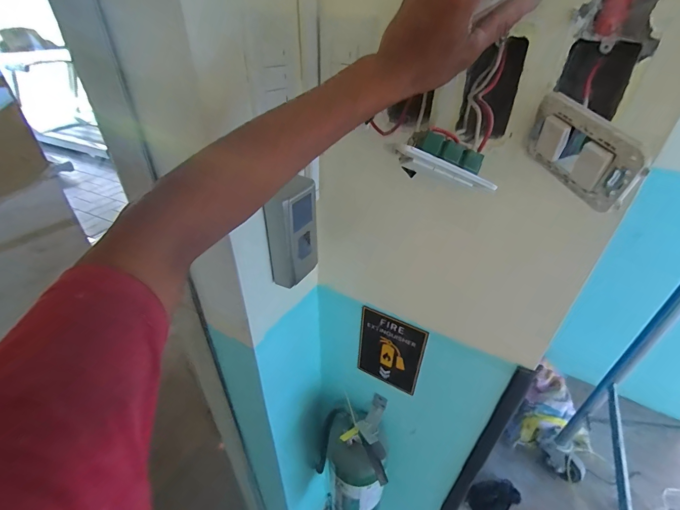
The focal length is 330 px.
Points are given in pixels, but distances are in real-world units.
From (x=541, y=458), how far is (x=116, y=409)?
1.673 metres

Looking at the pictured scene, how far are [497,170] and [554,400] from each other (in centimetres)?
143.6

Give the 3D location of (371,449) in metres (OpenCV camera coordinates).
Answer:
(0.059, 0.364, 0.621)

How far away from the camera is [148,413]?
21.4 centimetres

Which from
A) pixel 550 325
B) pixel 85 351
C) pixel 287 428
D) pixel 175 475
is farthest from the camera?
pixel 175 475

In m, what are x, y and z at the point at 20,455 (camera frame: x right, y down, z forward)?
(-0.146, 0.092, 0.152)

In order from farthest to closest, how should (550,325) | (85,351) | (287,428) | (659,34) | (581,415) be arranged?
1. (581,415)
2. (287,428)
3. (550,325)
4. (659,34)
5. (85,351)

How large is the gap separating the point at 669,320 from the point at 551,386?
2.574 feet

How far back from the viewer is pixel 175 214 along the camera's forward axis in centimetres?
24.0

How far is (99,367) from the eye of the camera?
0.584ft

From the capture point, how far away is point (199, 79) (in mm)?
307

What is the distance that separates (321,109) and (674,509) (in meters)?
1.835

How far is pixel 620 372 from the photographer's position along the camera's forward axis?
1.019 m

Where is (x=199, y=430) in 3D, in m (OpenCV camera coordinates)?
(-0.656, 0.819, 1.547)

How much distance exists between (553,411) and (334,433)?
115.4cm

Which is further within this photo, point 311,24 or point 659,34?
point 311,24

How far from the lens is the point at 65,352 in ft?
0.570

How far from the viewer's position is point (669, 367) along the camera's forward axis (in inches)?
56.58

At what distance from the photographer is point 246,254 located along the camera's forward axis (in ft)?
1.437

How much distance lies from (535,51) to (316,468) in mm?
1121

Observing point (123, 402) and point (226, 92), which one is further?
point (226, 92)

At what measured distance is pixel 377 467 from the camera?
644mm

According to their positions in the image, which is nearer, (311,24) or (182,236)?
(182,236)
